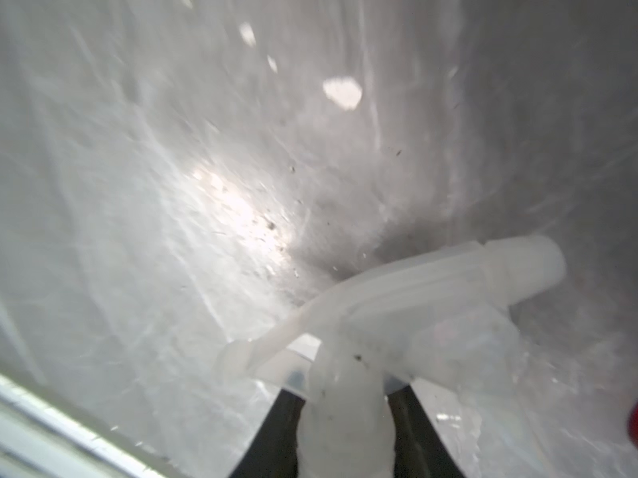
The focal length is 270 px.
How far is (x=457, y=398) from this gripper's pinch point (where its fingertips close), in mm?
69

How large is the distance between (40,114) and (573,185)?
7.68 inches

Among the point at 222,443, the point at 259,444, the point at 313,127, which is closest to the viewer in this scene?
the point at 259,444

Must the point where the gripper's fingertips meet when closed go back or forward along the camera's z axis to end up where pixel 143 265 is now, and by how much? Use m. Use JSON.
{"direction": "forward", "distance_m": 0.021}

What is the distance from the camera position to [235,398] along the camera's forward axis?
0.135 metres

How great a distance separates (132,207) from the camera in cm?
11.0

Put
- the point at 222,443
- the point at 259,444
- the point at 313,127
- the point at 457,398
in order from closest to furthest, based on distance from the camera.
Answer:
1. the point at 259,444
2. the point at 313,127
3. the point at 457,398
4. the point at 222,443

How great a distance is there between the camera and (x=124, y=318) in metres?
0.126

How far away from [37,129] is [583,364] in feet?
0.788

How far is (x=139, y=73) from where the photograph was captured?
9.5cm

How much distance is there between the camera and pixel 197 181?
105 mm

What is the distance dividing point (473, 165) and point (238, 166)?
0.283ft

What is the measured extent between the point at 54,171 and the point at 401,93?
0.431 ft

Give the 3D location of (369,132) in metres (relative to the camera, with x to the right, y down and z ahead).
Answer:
(0.018, -0.036, 0.094)

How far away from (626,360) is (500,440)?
0.222ft

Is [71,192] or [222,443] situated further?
[222,443]

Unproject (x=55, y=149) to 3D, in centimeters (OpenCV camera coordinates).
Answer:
(-9.6, -3.1, 10.6)

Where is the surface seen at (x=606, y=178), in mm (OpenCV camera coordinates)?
(106, -21, 90)

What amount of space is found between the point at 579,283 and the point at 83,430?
0.242 meters

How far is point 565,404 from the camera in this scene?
12.2 centimetres

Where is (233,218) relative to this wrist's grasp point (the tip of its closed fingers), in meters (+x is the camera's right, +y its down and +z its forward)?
(-0.041, -0.056, 0.012)

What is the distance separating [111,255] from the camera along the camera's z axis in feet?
0.384

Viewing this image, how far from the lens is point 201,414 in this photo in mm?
139

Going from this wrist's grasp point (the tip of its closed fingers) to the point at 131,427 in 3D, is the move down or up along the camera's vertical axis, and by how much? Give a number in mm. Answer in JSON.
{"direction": "down", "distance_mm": 40}

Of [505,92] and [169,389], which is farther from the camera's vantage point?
[169,389]

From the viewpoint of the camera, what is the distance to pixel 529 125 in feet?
0.289

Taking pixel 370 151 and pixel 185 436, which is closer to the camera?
pixel 370 151
